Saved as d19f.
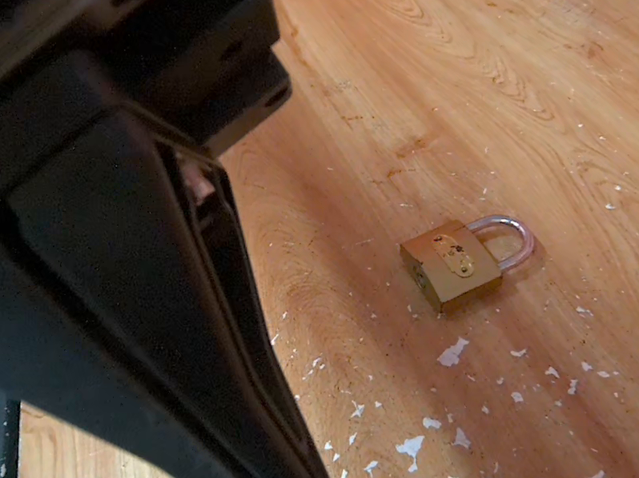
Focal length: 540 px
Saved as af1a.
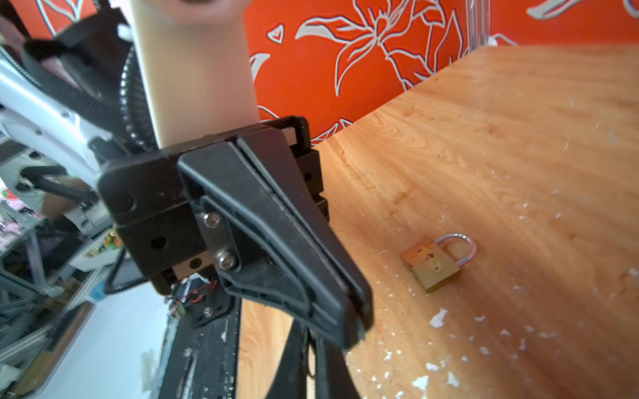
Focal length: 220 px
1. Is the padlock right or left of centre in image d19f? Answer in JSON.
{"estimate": "right"}
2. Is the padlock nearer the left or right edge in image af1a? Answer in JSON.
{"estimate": "right"}
